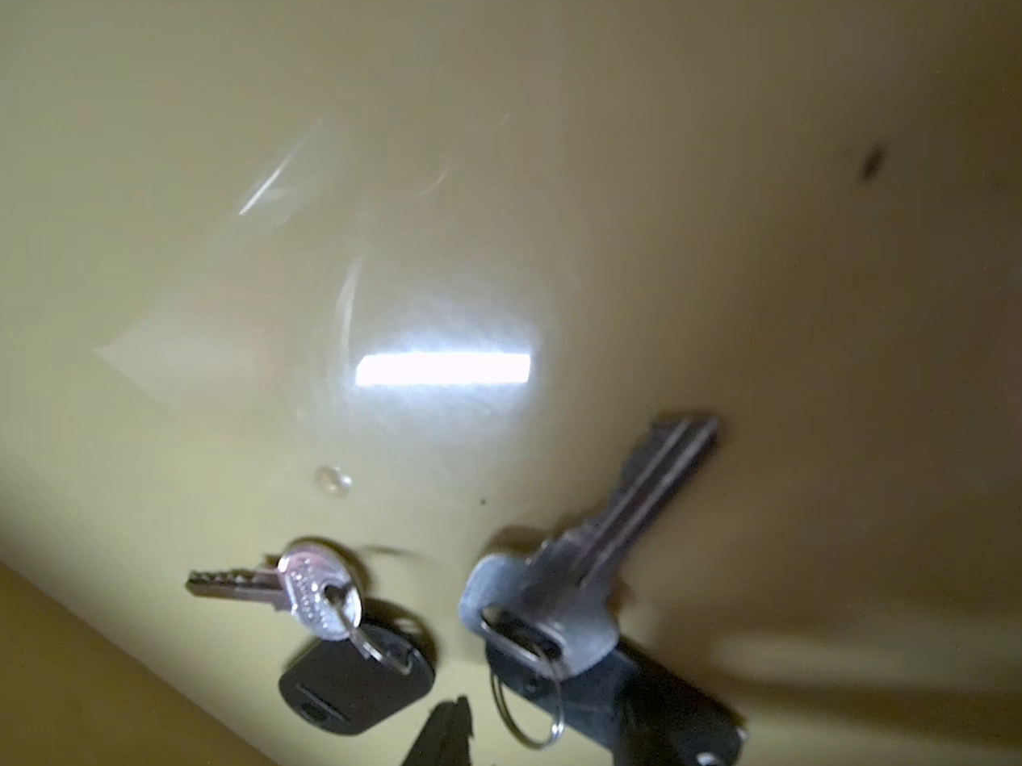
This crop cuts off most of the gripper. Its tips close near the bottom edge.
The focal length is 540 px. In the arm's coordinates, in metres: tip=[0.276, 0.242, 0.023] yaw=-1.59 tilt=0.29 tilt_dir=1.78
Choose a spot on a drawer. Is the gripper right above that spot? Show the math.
Drawer: pixel (522, 203)
Where the gripper would land: (544, 705)
Gap right in the picture: about -0.004 m
Gap up in the picture: about 0.081 m
Picture right, in the arm's axes = (cos(yaw), sin(yaw)) = (cos(-1.59), sin(-1.59)) = (-0.019, -1.000)
Picture up, in the arm's axes = (-sin(yaw), cos(yaw)) = (1.000, -0.019)
Move = gap right * picture right + gap up * picture up = -0.004 * (-0.019, -1.000) + 0.081 * (1.000, -0.019) = (0.081, 0.002) m
Goal = tip + move = (0.276, 0.242) + (0.081, 0.002) = (0.357, 0.244) m
Length of the move = sqrt(0.081^2 + 0.002^2) = 0.081 m
Lined up (within 0.02 m)? 0.081 >= 0.02, so no
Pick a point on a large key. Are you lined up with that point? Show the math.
Large key: pixel (584, 575)
Where the gripper would land: (544, 705)
Gap right in the picture: about 0.005 m
Gap up in the picture: about 0.032 m
Picture right, in the arm's axes = (cos(yaw), sin(yaw)) = (cos(-1.59), sin(-1.59)) = (-0.019, -1.000)
Picture up, in the arm's axes = (-sin(yaw), cos(yaw)) = (1.000, -0.019)
Move = gap right * picture right + gap up * picture up = 0.005 * (-0.019, -1.000) + 0.032 * (1.000, -0.019) = (0.032, -0.006) m
Goal = tip + move = (0.276, 0.242) + (0.032, -0.006) = (0.308, 0.236) m
Length of the move = sqrt(0.032^2 + (-0.006)^2) = 0.033 m
Lined up (within 0.02 m)? 0.033 >= 0.02, so no
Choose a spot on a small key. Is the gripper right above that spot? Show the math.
Small key: pixel (305, 592)
Where the gripper would land: (544, 705)
Gap right in the picture: about -0.046 m
Gap up in the picture: about 0.015 m
Picture right, in the arm's axes = (cos(yaw), sin(yaw)) = (cos(-1.59), sin(-1.59)) = (-0.019, -1.000)
Picture up, in the arm's axes = (-sin(yaw), cos(yaw)) = (1.000, -0.019)
Move = gap right * picture right + gap up * picture up = -0.046 * (-0.019, -1.000) + 0.015 * (1.000, -0.019) = (0.016, 0.046) m
Goal = tip + move = (0.276, 0.242) + (0.016, 0.046) = (0.292, 0.288) m
Length of the move = sqrt(0.016^2 + 0.046^2) = 0.049 m
Lined up (within 0.02 m)? 0.049 >= 0.02, so no
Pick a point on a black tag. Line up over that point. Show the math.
Black tag: pixel (354, 690)
Where the gripper would land: (544, 705)
Gap right in the picture: about -0.042 m
Gap up in the picture: about -0.012 m, after correcting for the viewing angle (in raw pixels, the point is above the landing spot)
Picture right, in the arm's axes = (cos(yaw), sin(yaw)) = (cos(-1.59), sin(-1.59)) = (-0.019, -1.000)
Picture up, in the arm's axes = (-sin(yaw), cos(yaw)) = (1.000, -0.019)
Move = gap right * picture right + gap up * picture up = -0.042 * (-0.019, -1.000) + (-0.012) * (1.000, -0.019) = (-0.011, 0.042) m
Goal = tip + move = (0.276, 0.242) + (-0.011, 0.042) = (0.265, 0.284) m
Length of the move = sqrt((-0.011)^2 + 0.042^2) = 0.043 m
Lined up already (within 0.02 m)? 0.043 >= 0.02, so no
